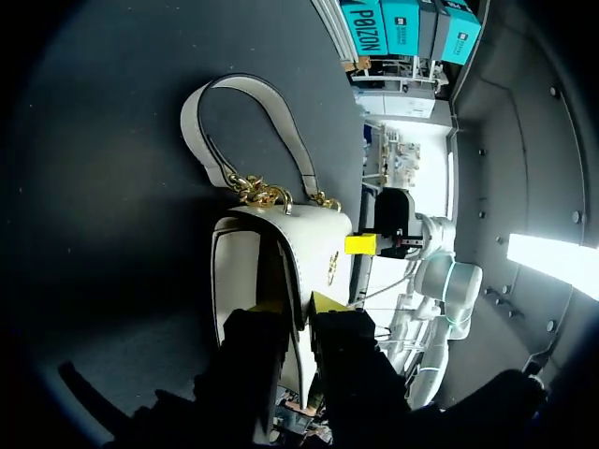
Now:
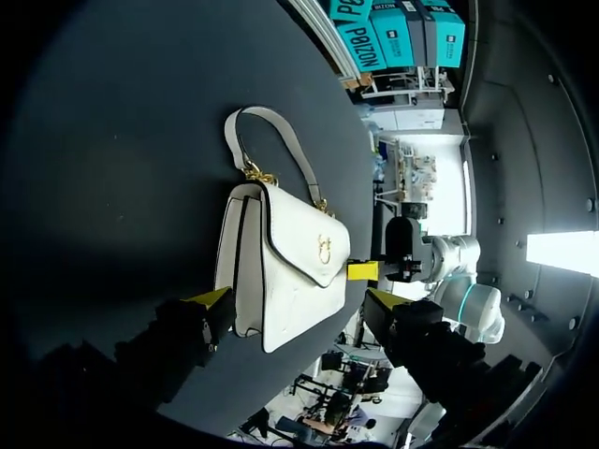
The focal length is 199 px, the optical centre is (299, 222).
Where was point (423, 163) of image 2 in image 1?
[407, 149]
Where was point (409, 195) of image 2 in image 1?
[391, 180]
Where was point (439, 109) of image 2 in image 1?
[430, 99]
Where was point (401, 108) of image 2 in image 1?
[390, 93]
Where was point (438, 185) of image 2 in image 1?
[420, 173]
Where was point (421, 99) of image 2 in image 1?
[413, 87]
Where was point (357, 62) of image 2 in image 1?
[356, 44]
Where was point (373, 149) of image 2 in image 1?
[358, 131]
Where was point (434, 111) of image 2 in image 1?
[425, 101]
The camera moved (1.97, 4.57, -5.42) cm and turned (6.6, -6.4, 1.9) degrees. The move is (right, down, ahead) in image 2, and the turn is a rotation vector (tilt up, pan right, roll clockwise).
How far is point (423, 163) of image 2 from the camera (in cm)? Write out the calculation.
Same point in image 1: (407, 149)
Lens distortion: too large to triangulate
Estimated depth ≈ 445.1 cm
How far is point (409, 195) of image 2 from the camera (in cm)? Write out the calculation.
Same point in image 1: (391, 180)
Lens distortion: too large to triangulate
Estimated depth ≈ 457.2 cm
